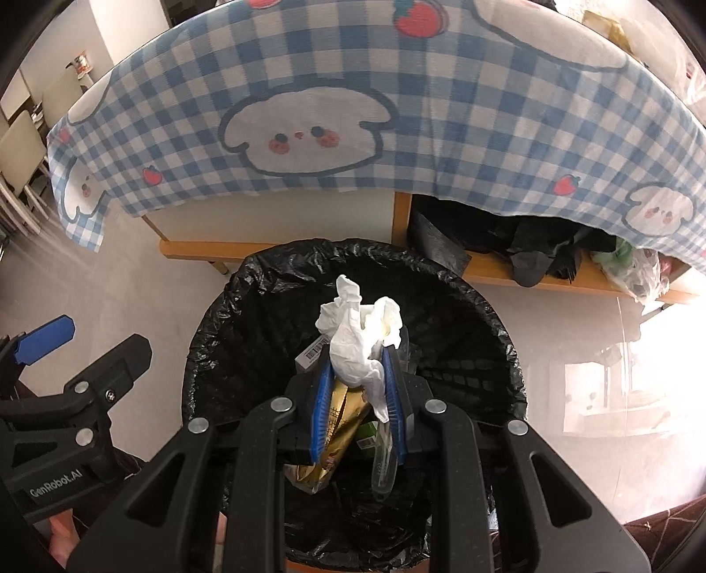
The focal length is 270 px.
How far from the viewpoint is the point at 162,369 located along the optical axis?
0.475 m

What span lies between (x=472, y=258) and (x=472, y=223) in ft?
0.153

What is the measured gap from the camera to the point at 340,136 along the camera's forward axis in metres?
0.161

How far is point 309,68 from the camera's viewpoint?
115 millimetres

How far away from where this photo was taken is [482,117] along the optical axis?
12.8cm

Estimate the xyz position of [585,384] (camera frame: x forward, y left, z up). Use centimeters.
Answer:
(39.0, -46.4, -20.2)

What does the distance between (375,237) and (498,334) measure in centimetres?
18.5

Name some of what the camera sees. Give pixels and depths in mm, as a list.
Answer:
- crumpled tissue [358,343]: 104 mm
- checked tablecloth [353,88]: 126 mm
- bin [486,317]: 199 mm

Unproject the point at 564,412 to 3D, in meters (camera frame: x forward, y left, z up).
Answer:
(0.376, -0.398, -0.245)

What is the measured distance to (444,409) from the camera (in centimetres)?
7.3

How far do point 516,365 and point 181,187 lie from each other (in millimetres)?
333

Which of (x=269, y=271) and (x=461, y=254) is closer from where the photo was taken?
(x=269, y=271)

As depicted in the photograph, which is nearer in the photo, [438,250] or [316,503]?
[316,503]

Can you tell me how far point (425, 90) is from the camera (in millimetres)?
121

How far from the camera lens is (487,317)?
0.199 m

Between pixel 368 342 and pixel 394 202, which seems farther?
pixel 394 202

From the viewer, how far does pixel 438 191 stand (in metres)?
0.199

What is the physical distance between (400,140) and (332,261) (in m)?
0.117
